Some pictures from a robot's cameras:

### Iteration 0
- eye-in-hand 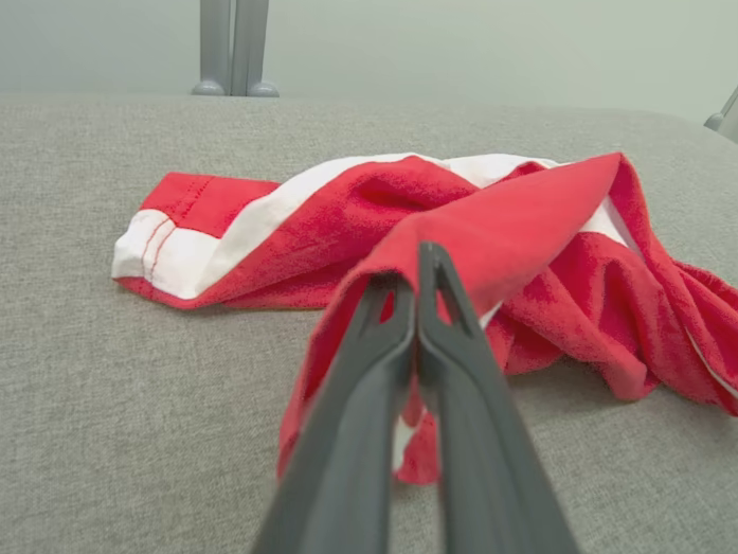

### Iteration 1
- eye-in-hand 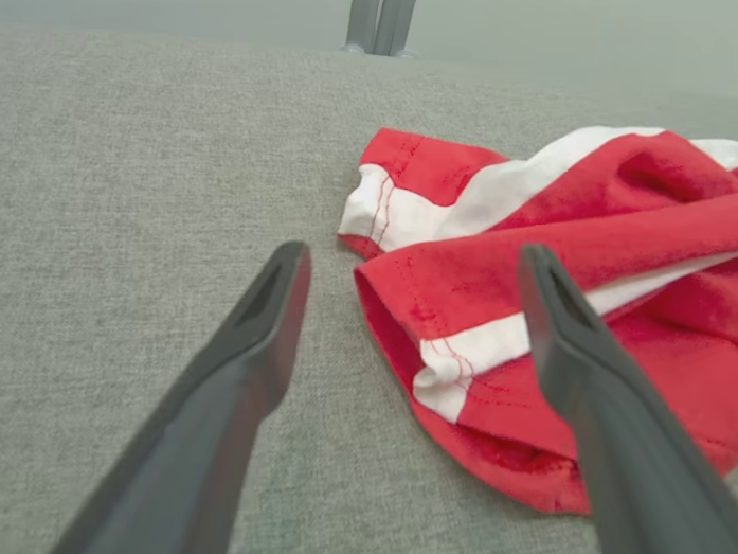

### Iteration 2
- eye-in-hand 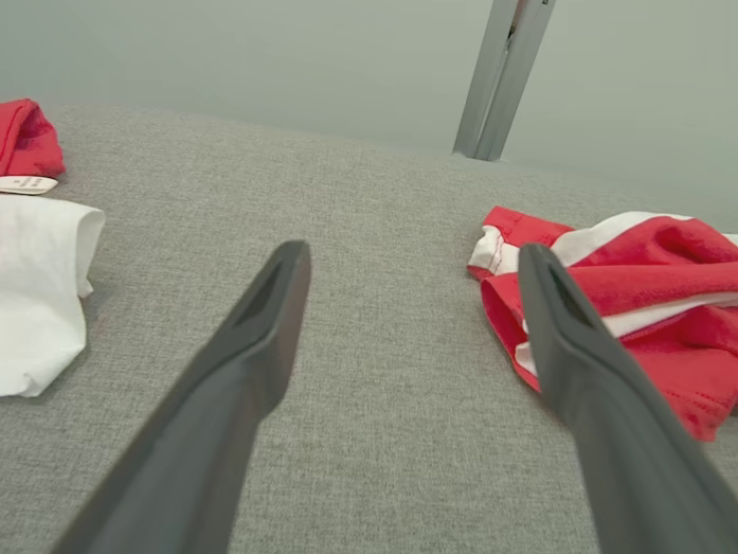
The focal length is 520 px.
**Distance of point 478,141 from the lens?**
73.6cm

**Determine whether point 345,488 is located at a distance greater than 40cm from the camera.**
No

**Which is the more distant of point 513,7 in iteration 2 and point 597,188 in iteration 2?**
Point 513,7 in iteration 2

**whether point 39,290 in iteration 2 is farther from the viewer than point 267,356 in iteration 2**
Yes

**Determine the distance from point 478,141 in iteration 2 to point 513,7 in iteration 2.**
18.7cm

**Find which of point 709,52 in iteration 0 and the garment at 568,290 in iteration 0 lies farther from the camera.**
Point 709,52 in iteration 0

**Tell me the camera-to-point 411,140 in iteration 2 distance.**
73.6cm

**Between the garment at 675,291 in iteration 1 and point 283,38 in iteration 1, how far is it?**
55.0cm

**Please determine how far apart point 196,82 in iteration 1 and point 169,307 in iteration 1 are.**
14.2cm

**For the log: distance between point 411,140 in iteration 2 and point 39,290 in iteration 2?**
59.5cm

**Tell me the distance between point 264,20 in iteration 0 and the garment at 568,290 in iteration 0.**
55.2cm

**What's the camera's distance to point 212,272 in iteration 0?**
20.5cm

